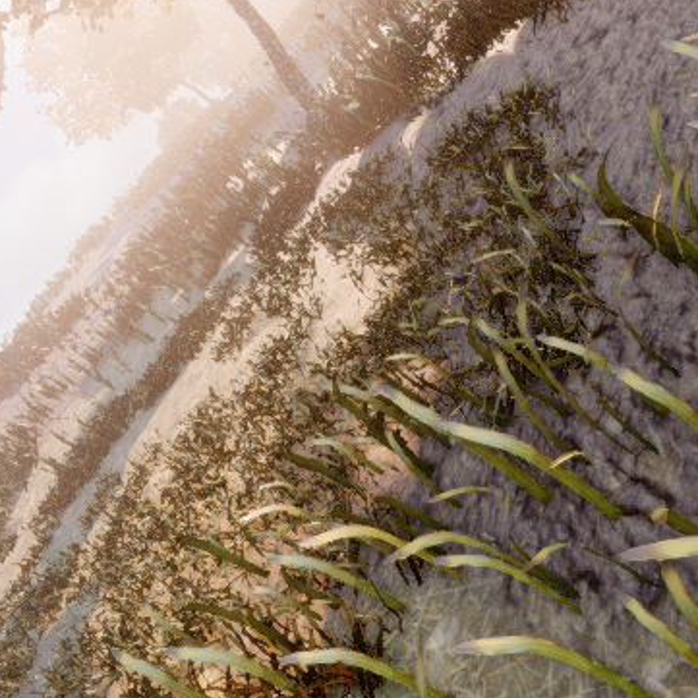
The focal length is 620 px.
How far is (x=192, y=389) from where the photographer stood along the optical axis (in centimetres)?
1238

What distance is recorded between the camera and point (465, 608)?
3.79 m

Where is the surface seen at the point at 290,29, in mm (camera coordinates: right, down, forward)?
(-3299, -18136, 32860)

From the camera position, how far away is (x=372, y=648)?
168 inches

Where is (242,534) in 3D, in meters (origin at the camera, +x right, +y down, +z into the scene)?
(-1.16, 1.94, 6.93)

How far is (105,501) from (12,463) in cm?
1081

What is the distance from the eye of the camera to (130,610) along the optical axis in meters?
8.26

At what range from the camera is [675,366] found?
345 centimetres

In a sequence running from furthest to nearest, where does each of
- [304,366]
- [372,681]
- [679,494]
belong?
[304,366] > [372,681] > [679,494]

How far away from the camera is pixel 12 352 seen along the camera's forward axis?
33702 mm

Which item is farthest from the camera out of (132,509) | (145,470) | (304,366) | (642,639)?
(145,470)

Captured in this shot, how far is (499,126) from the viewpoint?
7.20 m

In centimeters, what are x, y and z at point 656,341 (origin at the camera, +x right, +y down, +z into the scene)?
(177, -7, 366)

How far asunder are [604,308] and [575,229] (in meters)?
1.24

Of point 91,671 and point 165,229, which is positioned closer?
point 91,671

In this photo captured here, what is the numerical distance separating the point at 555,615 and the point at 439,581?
936 millimetres

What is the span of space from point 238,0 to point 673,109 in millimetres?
13660

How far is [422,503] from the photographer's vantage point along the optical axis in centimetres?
465

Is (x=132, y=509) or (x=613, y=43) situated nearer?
(x=613, y=43)

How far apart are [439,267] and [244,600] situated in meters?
3.69

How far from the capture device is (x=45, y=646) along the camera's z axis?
1040cm

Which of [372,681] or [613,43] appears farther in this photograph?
[613,43]

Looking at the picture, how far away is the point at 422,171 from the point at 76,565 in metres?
8.56
